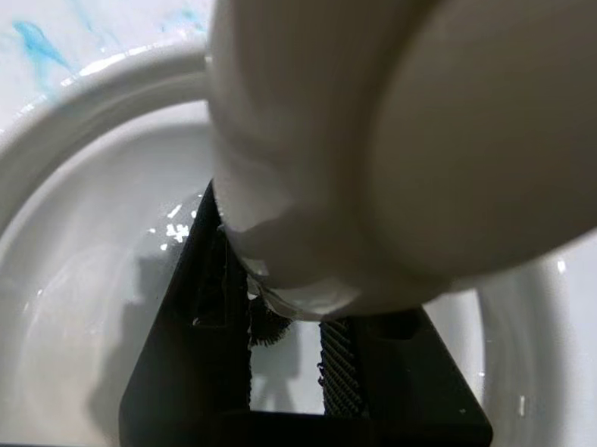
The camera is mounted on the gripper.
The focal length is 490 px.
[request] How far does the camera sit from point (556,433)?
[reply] Around 241 mm.
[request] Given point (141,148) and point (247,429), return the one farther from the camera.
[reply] The farther one is point (141,148).
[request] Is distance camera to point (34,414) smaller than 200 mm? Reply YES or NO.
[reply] NO
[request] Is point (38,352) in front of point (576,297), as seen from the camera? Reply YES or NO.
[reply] NO
